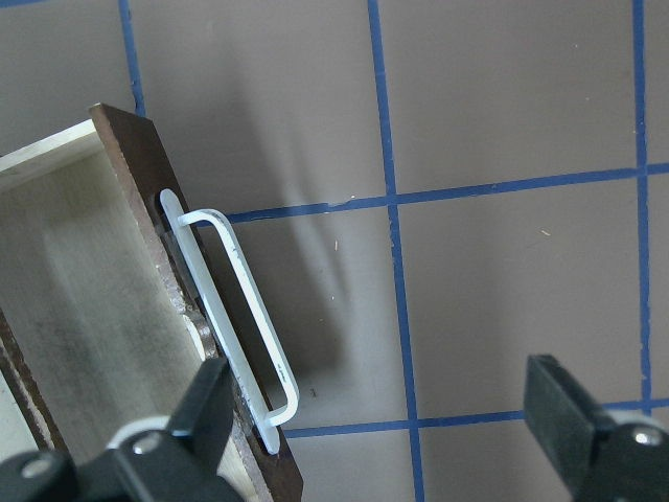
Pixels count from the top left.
open gripper how much for the long white bar handle? I need it in mm.

37 mm.

longest dimension the long white bar handle
I need it in mm.

168 mm.

